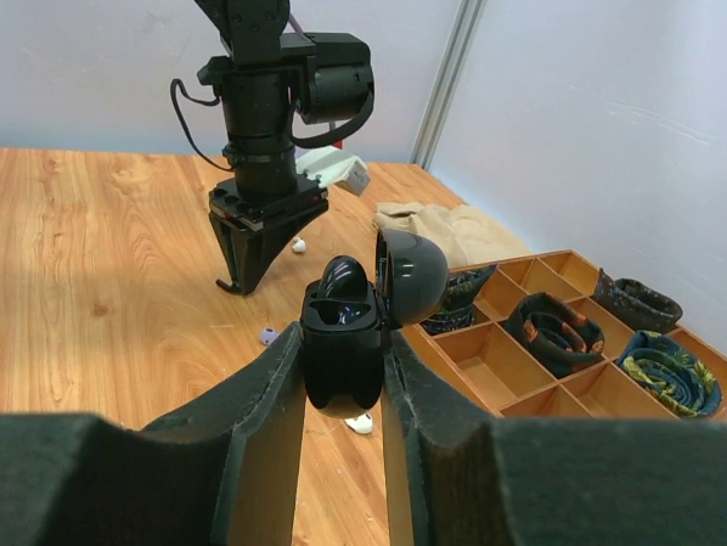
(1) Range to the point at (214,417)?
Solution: approx. 7.7 cm
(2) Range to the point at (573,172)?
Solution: approx. 69.5 cm
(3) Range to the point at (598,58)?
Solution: approx. 64.8 cm
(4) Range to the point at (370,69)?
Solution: approx. 40.4 cm
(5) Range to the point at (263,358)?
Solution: approx. 11.1 cm
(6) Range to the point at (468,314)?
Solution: approx. 45.7 cm
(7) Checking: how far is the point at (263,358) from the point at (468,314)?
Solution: approx. 36.8 cm
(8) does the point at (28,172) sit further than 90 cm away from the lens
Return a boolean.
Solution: false
